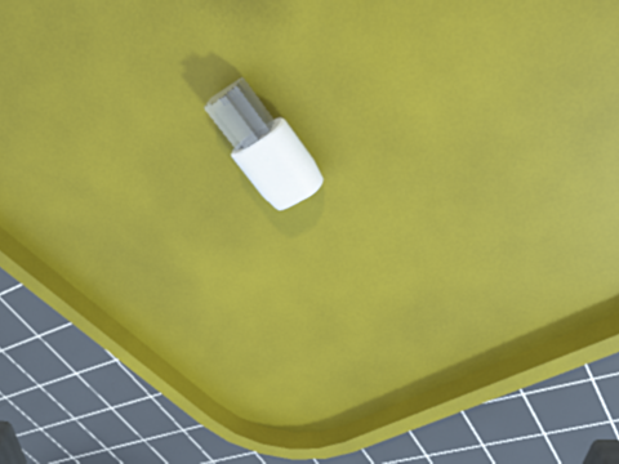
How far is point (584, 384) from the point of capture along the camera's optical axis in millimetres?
211

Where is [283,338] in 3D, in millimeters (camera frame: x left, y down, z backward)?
(10, 39, -216)

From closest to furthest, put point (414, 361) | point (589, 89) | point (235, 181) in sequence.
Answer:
point (589, 89) → point (235, 181) → point (414, 361)

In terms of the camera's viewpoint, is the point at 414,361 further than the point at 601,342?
Yes

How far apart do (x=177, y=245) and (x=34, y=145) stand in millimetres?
55

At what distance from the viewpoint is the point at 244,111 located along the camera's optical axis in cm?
15.6

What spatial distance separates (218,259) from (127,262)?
0.034 meters

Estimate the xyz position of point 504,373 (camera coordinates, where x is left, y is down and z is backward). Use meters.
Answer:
(-0.066, 0.048, -0.201)

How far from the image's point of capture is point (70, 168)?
0.186 meters

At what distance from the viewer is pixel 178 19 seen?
6.07 inches

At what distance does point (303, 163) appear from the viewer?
0.162 metres

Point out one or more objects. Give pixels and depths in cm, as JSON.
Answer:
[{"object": "tray", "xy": [417, 232], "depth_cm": 18.1}, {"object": "plug", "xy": [265, 146], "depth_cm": 15.8}]

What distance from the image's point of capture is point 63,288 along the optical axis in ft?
0.700

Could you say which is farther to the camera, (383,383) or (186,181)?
(383,383)

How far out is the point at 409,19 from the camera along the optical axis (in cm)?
14.6

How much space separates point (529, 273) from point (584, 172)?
37mm

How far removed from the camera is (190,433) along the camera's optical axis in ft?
0.867
